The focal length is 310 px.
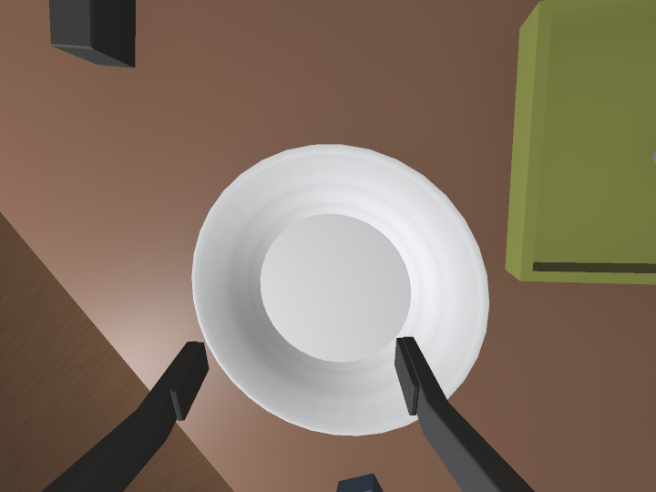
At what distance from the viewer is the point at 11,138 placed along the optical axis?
0.222m

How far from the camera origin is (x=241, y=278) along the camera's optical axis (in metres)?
0.189

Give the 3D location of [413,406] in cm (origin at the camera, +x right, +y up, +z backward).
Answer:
(2.6, -4.8, -9.3)

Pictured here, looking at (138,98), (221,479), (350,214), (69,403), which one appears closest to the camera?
(350,214)

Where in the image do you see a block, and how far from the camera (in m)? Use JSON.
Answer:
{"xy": [95, 30], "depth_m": 0.163}

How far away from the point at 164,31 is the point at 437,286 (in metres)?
0.212

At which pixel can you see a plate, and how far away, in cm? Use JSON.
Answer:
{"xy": [337, 286], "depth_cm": 18.0}

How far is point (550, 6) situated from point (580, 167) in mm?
68

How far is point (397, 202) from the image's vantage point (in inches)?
6.11

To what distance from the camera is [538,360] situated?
16.6 centimetres

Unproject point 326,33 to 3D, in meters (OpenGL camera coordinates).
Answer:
(-0.001, 0.111, -0.162)

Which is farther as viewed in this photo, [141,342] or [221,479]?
[221,479]

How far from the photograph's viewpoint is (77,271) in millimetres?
230

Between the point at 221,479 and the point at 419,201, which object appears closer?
the point at 419,201

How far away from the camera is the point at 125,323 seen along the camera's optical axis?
0.228 meters

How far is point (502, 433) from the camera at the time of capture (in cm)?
17.7

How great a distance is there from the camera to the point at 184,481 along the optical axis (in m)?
1.471

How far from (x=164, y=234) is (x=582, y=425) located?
0.269 metres
